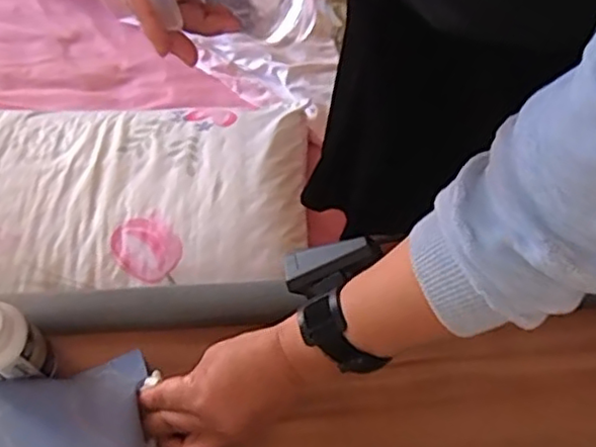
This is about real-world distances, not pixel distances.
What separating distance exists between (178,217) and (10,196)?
0.262 m

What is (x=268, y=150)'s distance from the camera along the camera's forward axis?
104.7 cm

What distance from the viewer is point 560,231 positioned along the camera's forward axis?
32.1 cm

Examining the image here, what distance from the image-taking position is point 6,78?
4.104 ft

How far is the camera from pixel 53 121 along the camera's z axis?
111.0cm

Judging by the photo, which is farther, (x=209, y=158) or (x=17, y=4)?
(x=17, y=4)

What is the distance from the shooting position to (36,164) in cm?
103.9

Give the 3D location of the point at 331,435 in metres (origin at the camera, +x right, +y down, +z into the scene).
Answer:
(0.026, 0.166, 0.517)

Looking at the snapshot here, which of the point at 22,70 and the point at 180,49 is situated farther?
the point at 22,70

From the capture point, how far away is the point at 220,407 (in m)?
0.453

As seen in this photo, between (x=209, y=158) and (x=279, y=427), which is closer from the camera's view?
(x=279, y=427)

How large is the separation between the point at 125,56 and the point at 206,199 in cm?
44.6

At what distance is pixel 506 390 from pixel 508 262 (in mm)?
257

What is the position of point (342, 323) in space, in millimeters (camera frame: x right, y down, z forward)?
(29, 65, 431)

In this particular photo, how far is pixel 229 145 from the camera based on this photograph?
3.434 ft

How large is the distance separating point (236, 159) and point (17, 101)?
1.531 ft

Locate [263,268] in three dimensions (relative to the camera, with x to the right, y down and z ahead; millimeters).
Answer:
(-49, 64, 944)

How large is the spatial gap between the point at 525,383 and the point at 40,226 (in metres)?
0.711

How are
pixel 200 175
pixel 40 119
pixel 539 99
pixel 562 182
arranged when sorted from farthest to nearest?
pixel 40 119 > pixel 200 175 > pixel 539 99 > pixel 562 182

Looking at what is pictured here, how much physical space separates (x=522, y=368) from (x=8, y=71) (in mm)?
1099

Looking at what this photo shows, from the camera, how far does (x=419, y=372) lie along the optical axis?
0.551 metres

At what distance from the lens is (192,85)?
49.07 inches

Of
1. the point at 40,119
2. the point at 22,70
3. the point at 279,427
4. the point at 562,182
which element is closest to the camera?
the point at 562,182
